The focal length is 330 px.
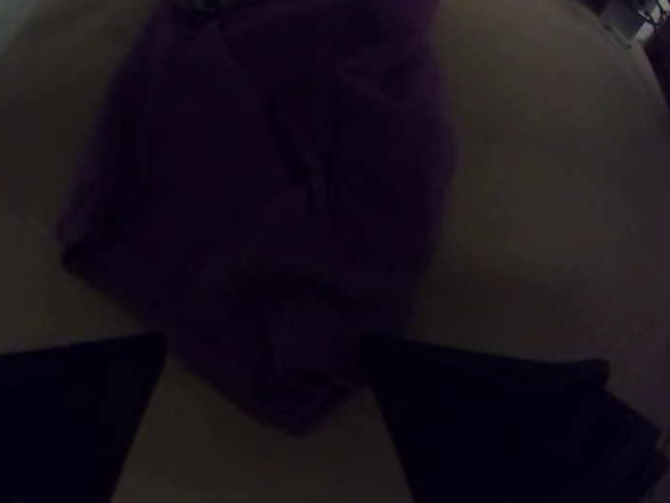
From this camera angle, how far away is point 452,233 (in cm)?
16.0

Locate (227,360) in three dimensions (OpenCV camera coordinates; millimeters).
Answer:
(-43, 45, 127)

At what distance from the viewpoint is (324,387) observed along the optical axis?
0.420 ft

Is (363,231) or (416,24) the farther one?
(416,24)

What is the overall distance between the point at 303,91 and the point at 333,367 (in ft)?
0.419

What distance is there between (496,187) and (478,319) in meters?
0.071

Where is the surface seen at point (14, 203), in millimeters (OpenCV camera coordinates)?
(-222, -37, 153)

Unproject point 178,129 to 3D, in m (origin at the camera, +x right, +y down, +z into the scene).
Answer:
(-0.075, -0.062, 0.145)

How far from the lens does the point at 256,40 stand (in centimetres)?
15.3

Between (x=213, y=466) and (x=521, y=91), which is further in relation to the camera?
(x=521, y=91)

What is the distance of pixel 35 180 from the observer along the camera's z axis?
0.514ft

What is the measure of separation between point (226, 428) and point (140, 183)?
12.8 cm

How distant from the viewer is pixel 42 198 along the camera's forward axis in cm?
15.5

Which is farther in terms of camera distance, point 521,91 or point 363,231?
point 521,91

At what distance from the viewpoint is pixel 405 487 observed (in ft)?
0.455

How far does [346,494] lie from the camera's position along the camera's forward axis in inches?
5.36

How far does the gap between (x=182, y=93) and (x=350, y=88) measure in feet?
0.284

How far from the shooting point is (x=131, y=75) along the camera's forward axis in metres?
0.149

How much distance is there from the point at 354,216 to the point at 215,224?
2.38 inches

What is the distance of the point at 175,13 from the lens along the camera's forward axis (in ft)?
0.528

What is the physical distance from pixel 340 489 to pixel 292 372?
0.245 feet
